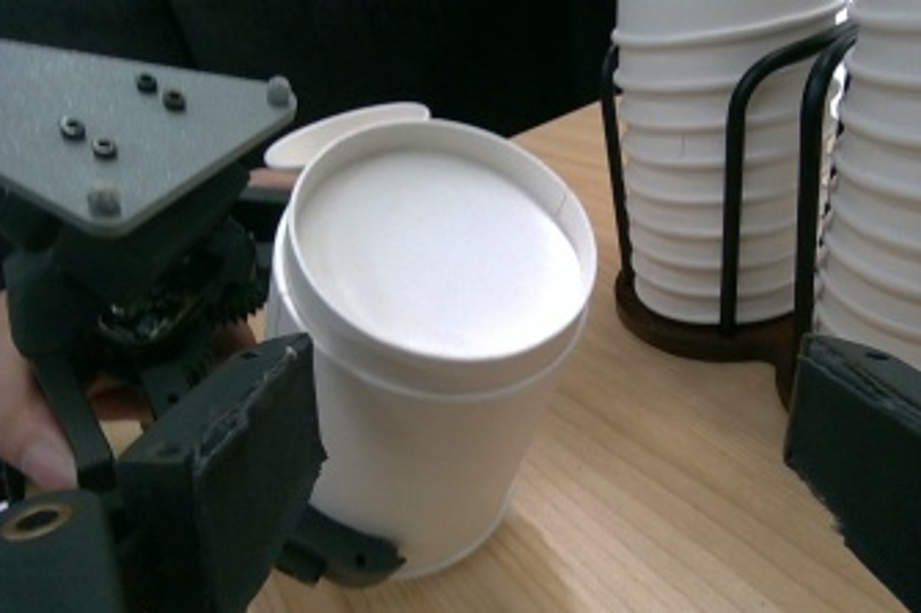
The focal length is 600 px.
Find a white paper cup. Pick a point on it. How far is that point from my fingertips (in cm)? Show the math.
Where the fingertips would meet: at (546, 364), depth ≈ 11.2 cm
White paper cup: at (438, 251), depth ≈ 13.3 cm
Forward = object depth - fingertip depth = 13.3 - 11.2 = 2.1 cm
Right of the fingertips ≈ -2.2 cm
Down from the fingertips ≈ -2.4 cm
Total distance = √(forward² + right² + down²) = √(2.1² + (-2.2)² + (-2.4)²) = 3.9 cm
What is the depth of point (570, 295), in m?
0.135
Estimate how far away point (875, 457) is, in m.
0.075
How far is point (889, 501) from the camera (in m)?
0.073
